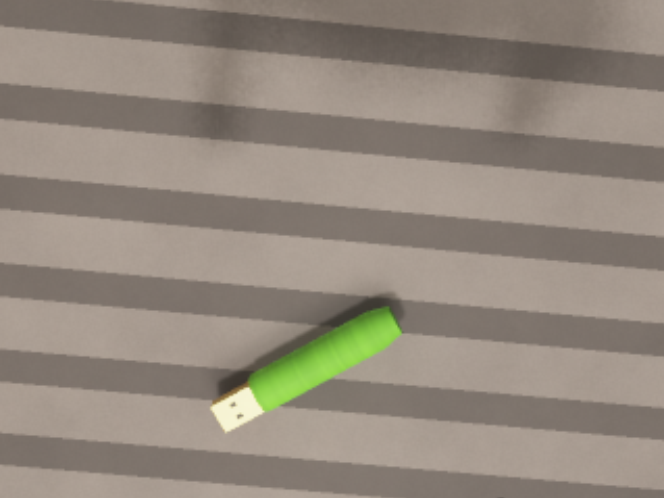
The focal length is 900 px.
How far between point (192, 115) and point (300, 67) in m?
0.031

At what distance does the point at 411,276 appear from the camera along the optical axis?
243mm

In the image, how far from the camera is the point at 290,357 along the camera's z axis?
24.1 cm

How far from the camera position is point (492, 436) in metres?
0.254

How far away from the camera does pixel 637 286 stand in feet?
0.798

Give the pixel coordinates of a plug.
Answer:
(307, 367)

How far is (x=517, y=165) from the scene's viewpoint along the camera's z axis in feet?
0.773

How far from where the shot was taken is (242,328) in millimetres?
247

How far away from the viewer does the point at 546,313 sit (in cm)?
24.5

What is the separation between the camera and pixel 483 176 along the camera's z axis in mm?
236

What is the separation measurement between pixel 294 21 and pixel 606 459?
148 millimetres

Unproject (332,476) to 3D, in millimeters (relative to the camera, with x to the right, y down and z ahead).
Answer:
(0, 63, 256)

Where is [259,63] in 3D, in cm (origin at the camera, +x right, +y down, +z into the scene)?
(-1.9, -4.8, 23.0)
